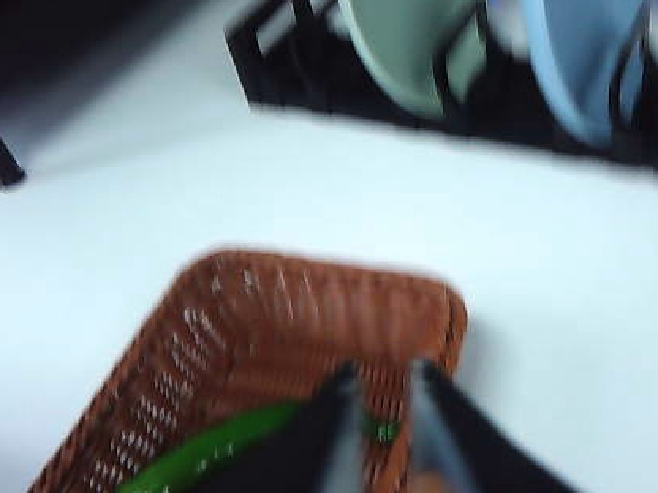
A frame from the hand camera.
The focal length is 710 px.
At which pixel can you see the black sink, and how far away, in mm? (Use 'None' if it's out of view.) None
What distance is the basket located at [249, 337] from the camera at in mm? (Use 'None' if it's out of view.) 489
